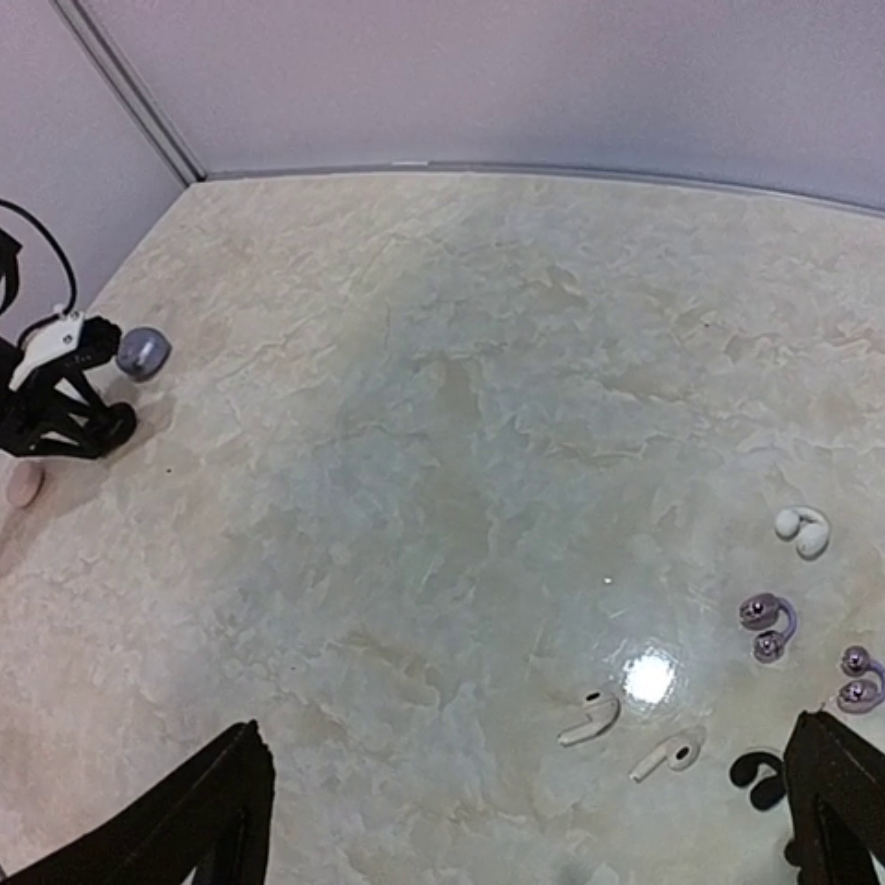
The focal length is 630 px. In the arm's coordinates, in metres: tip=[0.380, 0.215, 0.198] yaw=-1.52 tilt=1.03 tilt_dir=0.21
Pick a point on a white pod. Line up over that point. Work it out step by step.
White pod: pixel (603, 708)
Going straight down, the gripper lands at: (643, 783)
Gap right in the picture ≈ -0.016 m
Gap up in the picture ≈ 0.036 m
Picture right, in the arm's axes = (cos(yaw), sin(yaw)) = (cos(-1.52), sin(-1.52)) = (0.051, -0.999)
Picture up, in the arm's axes = (-sin(yaw), cos(yaw)) = (0.999, 0.051)
Move = gap right × picture right + gap up × picture up = -0.016 × (0.051, -0.999) + 0.036 × (0.999, 0.051) = (0.035, 0.018) m
Goal = tip + move = (0.380, 0.215) + (0.035, 0.018) = (0.415, 0.233) m
Distance to move = √(0.035² + 0.018²) = 0.039 m
Already lined up (within 0.02 m)? 0.039 ≥ 0.02, so no
